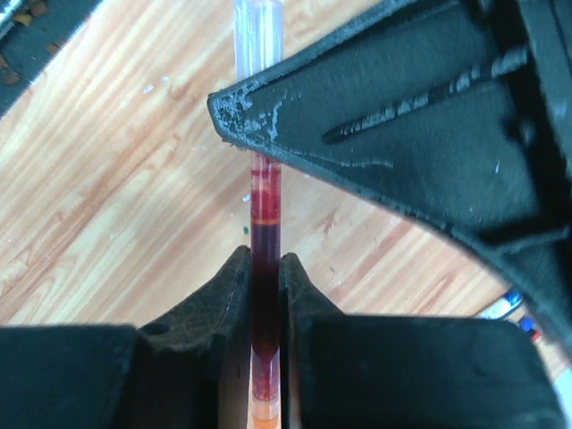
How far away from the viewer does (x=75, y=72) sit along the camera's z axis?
0.201 m

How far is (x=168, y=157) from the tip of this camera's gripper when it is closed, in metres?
0.121

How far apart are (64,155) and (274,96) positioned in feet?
0.539

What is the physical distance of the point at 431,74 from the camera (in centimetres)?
9.2

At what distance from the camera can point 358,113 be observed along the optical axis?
0.099 meters

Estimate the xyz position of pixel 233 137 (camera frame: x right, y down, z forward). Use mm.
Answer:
(-15, -23, 112)

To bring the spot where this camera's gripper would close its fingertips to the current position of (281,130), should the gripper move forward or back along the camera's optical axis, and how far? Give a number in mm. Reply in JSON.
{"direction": "back", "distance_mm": 42}

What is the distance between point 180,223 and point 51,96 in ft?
0.341

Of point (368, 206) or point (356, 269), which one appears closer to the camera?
point (368, 206)

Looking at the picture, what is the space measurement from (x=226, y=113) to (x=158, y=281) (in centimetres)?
19.0

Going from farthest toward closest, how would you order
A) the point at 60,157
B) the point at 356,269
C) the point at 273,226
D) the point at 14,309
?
the point at 356,269 > the point at 14,309 > the point at 60,157 > the point at 273,226

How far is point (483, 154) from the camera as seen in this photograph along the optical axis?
0.091 metres

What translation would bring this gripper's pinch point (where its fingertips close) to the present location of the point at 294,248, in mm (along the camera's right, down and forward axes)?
(14, 9, 150)

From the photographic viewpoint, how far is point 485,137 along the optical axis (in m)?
0.090

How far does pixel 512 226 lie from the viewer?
0.090 meters

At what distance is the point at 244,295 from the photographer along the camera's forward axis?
107mm

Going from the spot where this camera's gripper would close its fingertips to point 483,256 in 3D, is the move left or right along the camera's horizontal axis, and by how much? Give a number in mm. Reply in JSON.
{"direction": "right", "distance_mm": 54}

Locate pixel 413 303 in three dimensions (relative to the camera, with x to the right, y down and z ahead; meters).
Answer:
(0.125, 0.088, 0.379)

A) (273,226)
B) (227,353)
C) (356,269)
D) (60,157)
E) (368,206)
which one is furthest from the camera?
(356,269)

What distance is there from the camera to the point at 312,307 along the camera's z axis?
0.291ft

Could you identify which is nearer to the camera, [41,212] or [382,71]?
[382,71]

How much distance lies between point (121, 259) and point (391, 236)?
0.215 m

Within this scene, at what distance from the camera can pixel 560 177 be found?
0.078 metres

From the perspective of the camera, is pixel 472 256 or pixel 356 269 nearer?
pixel 472 256

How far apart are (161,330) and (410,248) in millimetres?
304

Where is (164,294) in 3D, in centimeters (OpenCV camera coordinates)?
(-8.7, 5.8, 27.5)

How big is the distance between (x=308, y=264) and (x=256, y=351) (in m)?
0.192
